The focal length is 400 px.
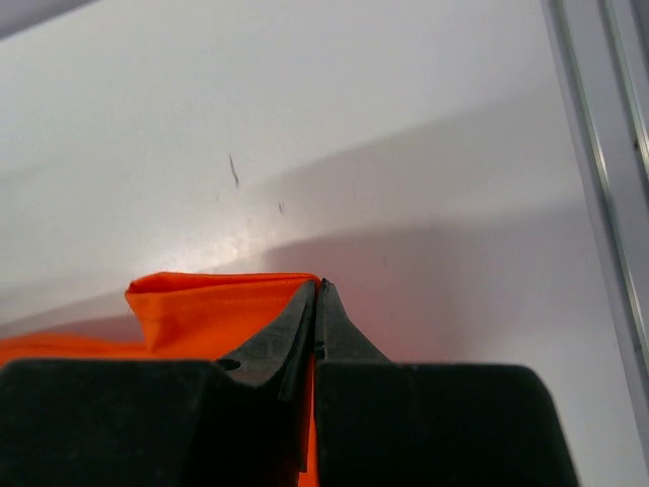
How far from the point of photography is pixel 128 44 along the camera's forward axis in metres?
0.319

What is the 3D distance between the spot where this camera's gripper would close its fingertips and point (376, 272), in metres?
0.152

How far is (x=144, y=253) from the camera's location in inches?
13.02

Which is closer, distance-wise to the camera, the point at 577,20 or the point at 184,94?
the point at 577,20

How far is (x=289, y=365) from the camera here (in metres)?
0.077

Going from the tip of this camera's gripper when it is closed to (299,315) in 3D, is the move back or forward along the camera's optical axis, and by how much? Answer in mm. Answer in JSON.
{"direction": "back", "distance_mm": 41}

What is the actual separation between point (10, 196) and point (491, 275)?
0.410m

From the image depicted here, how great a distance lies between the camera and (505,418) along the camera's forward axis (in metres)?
0.031

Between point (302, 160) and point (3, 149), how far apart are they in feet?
0.897

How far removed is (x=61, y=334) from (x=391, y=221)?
0.304 m

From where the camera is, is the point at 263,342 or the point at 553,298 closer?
the point at 263,342

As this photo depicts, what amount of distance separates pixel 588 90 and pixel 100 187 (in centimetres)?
37.7

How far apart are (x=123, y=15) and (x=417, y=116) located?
0.250 metres

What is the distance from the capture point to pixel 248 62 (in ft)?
0.991

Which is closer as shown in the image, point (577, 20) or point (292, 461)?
point (292, 461)

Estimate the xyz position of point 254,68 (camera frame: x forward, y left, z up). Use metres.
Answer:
(0.302, 0.060, 0.131)

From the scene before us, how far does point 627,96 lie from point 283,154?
23.8 cm

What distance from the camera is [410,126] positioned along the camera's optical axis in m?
0.284

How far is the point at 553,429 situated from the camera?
3.1 centimetres

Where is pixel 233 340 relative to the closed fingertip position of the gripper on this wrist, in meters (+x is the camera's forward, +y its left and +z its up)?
(0.134, 0.065, -0.052)

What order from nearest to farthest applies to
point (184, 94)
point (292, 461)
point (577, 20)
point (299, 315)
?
point (292, 461) → point (299, 315) → point (577, 20) → point (184, 94)

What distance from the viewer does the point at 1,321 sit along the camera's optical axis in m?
0.364

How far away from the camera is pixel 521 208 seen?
0.900ft

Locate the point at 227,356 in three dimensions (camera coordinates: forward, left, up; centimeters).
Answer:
(8.0, 2.1, -2.3)

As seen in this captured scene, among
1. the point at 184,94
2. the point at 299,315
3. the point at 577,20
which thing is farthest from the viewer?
the point at 184,94

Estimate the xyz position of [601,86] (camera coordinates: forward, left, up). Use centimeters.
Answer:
(26.2, -17.9, 10.3)

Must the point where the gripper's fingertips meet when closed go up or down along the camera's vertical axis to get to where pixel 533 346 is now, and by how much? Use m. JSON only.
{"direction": "down", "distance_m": 0.056}
